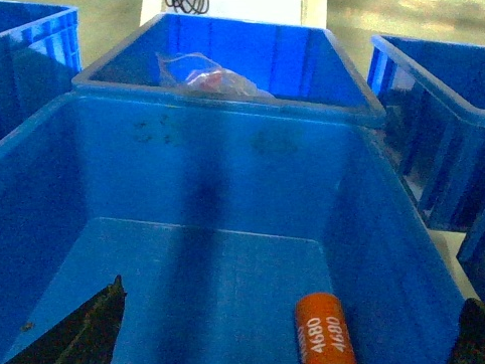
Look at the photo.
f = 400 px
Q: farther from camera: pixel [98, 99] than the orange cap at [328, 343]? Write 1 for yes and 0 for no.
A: 1
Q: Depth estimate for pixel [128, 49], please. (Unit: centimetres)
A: The depth is 60.3cm.
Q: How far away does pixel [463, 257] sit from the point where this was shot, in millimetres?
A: Approximately 503mm.
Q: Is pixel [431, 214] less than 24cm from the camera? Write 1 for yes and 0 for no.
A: 0
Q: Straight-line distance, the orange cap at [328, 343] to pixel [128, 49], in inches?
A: Somewhere around 19.2in.
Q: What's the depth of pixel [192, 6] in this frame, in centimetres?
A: Its depth is about 104.6cm.
